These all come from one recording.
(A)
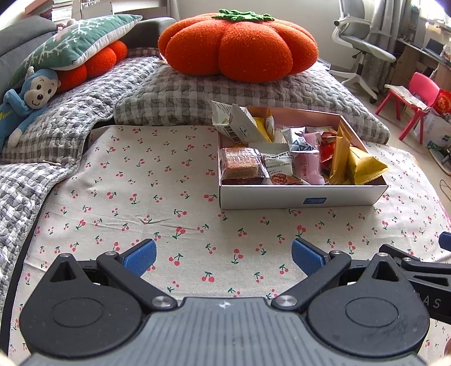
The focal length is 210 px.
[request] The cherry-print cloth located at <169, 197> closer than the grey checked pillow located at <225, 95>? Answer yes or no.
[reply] Yes
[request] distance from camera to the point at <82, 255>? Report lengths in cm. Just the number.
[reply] 22.2
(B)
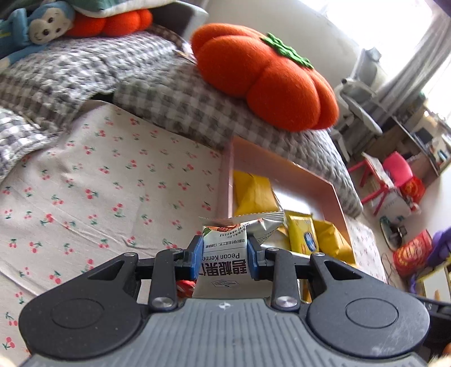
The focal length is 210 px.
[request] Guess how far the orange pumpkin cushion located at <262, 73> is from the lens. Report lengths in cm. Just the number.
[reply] 30.7
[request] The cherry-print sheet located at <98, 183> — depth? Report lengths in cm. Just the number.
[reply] 23.5
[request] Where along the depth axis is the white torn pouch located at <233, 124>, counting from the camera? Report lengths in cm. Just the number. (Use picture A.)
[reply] 26.6
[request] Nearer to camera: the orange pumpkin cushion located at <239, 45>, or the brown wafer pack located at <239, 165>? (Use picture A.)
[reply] brown wafer pack
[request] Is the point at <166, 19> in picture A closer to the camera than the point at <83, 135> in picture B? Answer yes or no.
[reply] No
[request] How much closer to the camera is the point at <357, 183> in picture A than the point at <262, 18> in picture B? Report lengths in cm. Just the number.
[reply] 117.2
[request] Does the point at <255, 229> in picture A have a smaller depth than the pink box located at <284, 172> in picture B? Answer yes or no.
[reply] Yes
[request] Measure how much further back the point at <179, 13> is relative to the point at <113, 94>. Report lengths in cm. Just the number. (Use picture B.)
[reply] 16.8
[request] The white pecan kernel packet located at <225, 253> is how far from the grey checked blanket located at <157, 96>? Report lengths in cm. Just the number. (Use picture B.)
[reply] 29.5
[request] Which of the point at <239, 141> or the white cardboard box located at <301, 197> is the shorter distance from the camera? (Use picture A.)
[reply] white cardboard box located at <301, 197>
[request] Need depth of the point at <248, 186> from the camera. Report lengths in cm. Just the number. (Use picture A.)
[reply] 23.7
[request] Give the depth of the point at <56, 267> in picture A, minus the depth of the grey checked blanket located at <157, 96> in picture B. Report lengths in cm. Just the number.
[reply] -24.5
